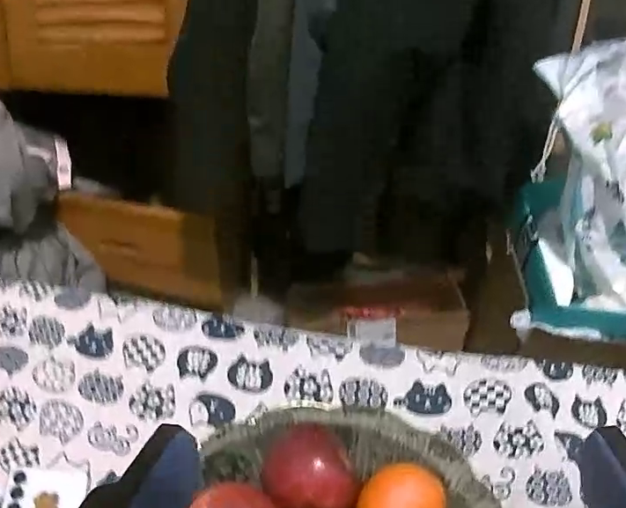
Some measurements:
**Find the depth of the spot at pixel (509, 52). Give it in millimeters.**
575 mm

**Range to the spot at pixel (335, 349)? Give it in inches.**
18.6 in

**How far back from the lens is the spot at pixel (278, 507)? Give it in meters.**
0.331 m

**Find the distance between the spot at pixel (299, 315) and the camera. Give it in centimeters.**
90.1 cm

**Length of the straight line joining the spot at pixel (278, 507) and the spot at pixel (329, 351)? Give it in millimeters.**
167 mm

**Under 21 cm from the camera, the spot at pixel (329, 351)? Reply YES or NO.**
NO

